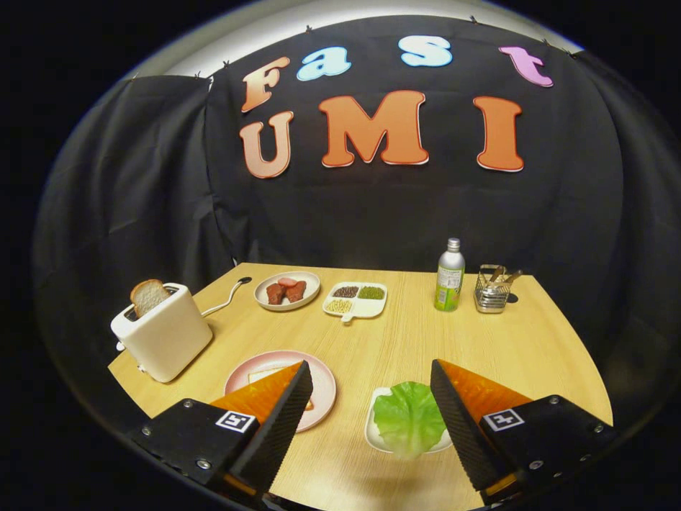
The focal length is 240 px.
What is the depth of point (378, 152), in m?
0.71
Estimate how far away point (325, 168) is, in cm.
79.2
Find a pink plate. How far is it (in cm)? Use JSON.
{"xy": [276, 358], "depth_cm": 40.4}
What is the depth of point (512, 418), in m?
0.06
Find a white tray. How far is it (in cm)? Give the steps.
Pixel: (365, 306)
Edges: (323, 301), (385, 301)
Size in pixels = 385 - 323 = 62 px
True size ≈ 16.7 cm
Distance = focal length × true size / size in pixels = 240 × 16.7 / 62 = 64.6 cm
